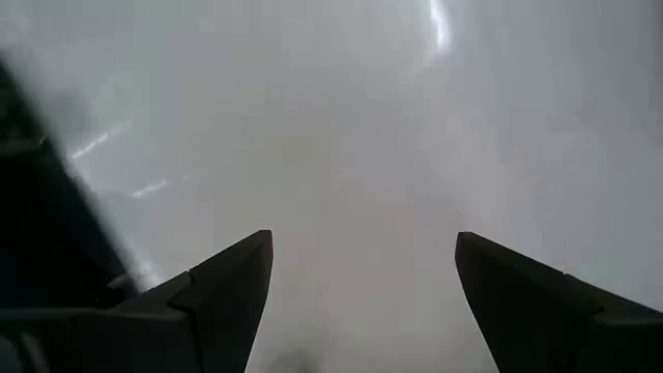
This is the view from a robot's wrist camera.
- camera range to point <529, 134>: 0.23 meters
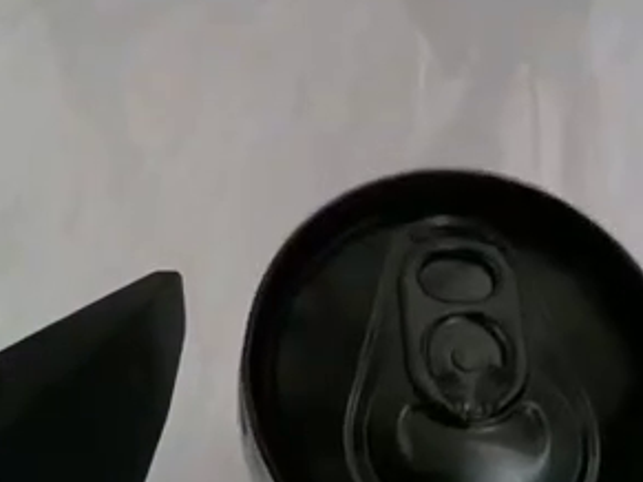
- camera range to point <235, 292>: 0.26 meters
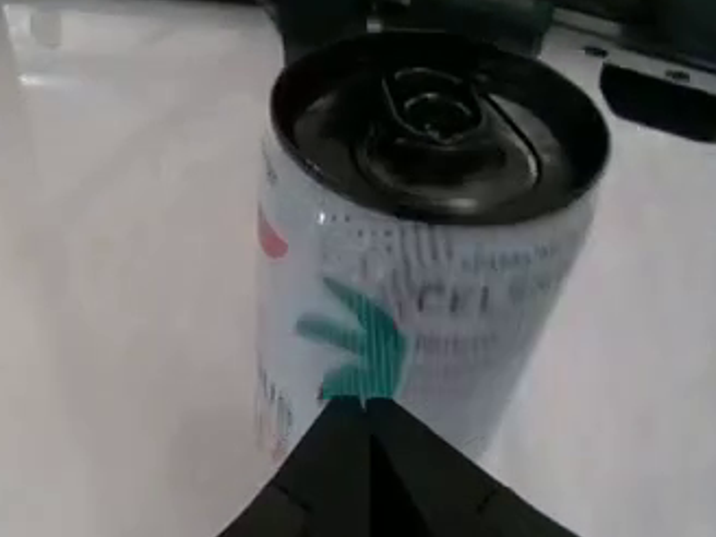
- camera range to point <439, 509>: 0.07 meters
